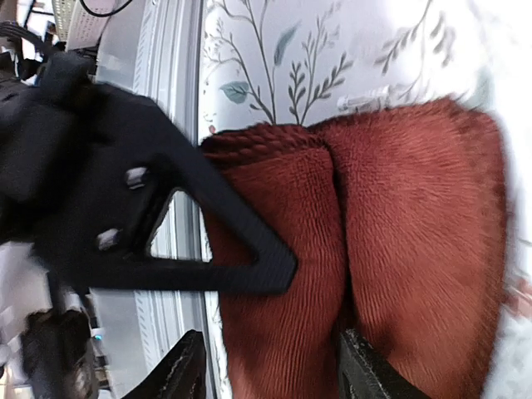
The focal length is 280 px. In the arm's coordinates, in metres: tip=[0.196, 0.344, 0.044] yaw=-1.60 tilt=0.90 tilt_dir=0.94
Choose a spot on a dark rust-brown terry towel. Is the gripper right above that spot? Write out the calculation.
Dark rust-brown terry towel: at (397, 207)
Going straight down, the gripper lands at: (280, 337)
Error right in the picture: about 0.033 m
Error up in the picture: about 0.047 m
Picture right, in the arm's axes = (cos(yaw), sin(yaw)) = (cos(-1.60), sin(-1.60)) = (-0.029, -1.000)
Picture up, in the arm's axes = (-sin(yaw), cos(yaw)) = (1.000, -0.029)
Move = error right * picture right + error up * picture up = 0.033 * (-0.029, -1.000) + 0.047 * (1.000, -0.029) = (0.046, -0.034) m
New position = tip + move = (0.196, 0.344) + (0.046, -0.034) = (0.242, 0.310) m
Distance to move = sqrt(0.046^2 + (-0.034)^2) = 0.057 m
Lined up (within 0.02 m)? 0.057 >= 0.02, so no
